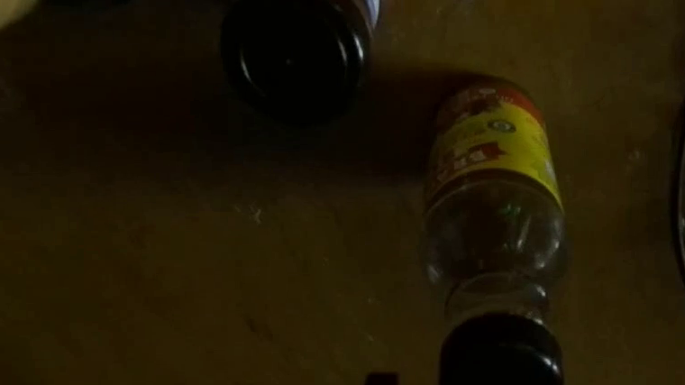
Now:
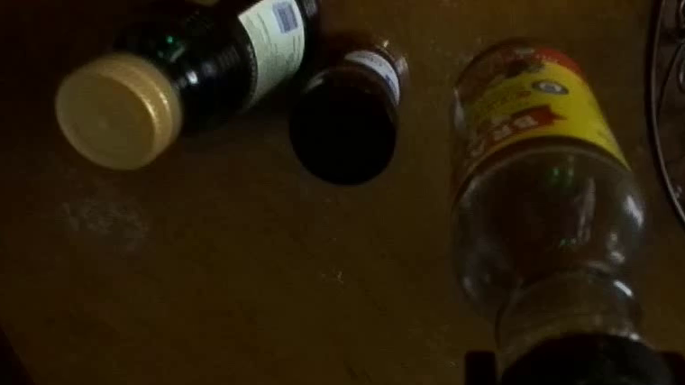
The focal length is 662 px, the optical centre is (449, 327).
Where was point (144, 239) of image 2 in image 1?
[12, 114]
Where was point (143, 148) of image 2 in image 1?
out of view
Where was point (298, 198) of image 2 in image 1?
[223, 112]
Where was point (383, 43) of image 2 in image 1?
out of view
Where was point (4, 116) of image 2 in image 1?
out of view
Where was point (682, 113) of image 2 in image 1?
out of view
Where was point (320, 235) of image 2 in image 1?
[242, 163]
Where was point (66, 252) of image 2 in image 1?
out of view
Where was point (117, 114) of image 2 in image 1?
out of view
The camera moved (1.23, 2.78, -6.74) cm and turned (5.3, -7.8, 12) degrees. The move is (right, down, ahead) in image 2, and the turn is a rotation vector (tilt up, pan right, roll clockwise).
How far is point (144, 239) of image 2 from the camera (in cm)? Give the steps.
Match in image 1: (12, 114)
Lens distortion: small
Without the rotation = (12, 114) rotated by (-5.3, 7.8, -12) degrees = (113, 270)
Parallax in x = 113 - 144 = -31 px
Pixels from centre = 113 - 449 = -336 px
Depth = (focal length * move right - pixels from centre * move ahead) / parallax = (662 * 1.23 - (-336) * (-6.74)) / (-31) = (814.26 - 2264.64) / (-31) = -1450.38 / (-31) = 46.8 cm
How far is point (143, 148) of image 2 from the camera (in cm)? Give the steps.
Match in image 1: out of view, so can't triangulate
Depth ~ 21.7 cm
